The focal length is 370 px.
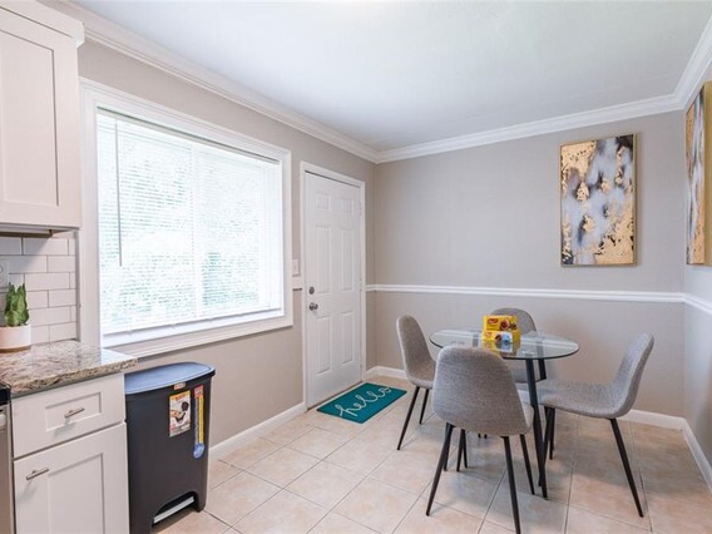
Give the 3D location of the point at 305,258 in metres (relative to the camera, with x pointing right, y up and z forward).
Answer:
(-0.43, 0.07, 3.18)

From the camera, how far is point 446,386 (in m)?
1.78

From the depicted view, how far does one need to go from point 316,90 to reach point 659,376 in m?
3.35

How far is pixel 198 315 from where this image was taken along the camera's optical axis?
2.44 m

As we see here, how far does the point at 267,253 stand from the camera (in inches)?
115

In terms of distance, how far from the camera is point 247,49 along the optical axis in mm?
2100

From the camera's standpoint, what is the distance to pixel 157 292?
7.34ft

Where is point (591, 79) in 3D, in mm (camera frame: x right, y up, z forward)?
(1585, 1263, 2433)

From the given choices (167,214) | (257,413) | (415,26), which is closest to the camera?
(415,26)

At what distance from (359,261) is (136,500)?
2711 mm

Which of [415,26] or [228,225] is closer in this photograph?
[415,26]

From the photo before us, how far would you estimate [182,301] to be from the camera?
2.36 m

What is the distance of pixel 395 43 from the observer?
6.67 feet

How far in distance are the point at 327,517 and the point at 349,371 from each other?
1880mm

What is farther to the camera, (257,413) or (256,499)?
(257,413)

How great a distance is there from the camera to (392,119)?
3127 millimetres

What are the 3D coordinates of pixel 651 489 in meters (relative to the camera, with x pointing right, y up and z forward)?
(1.64, -1.23, 1.99)

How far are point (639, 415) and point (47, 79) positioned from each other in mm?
4180

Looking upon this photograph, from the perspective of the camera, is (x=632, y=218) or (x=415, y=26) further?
(x=632, y=218)

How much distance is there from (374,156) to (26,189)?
3.13m

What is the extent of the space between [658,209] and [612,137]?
67 centimetres

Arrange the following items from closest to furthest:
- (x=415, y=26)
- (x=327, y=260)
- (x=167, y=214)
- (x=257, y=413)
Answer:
(x=415, y=26), (x=167, y=214), (x=257, y=413), (x=327, y=260)

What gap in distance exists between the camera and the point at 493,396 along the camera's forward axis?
166 centimetres
